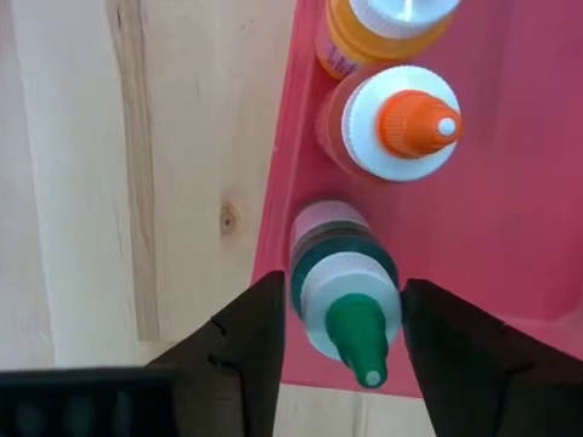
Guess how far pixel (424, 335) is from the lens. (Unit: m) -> Approximately 0.085 m.
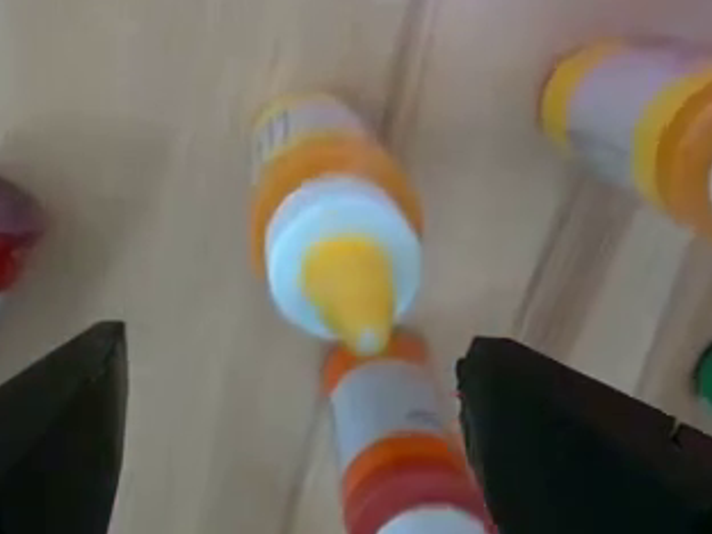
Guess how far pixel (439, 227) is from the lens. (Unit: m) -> Approximately 0.231 m.
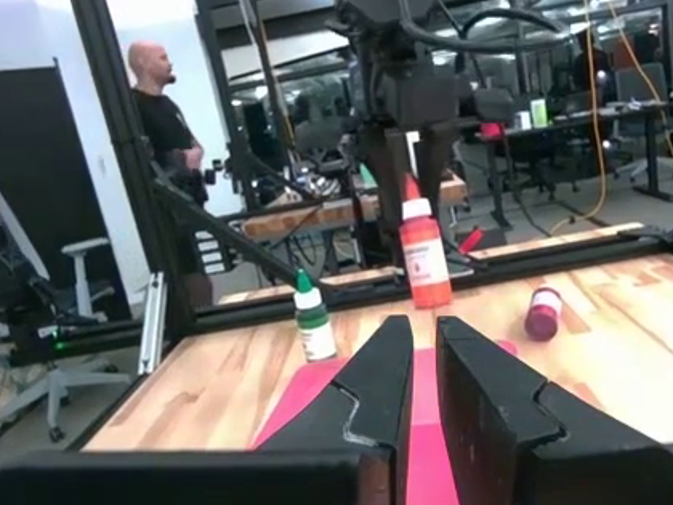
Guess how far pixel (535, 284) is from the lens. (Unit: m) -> Approximately 0.712 m.
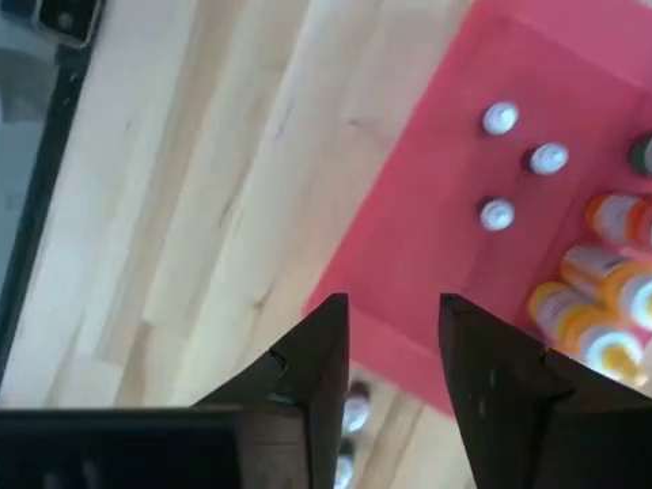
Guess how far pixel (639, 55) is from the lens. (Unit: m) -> Approximately 0.275 m.
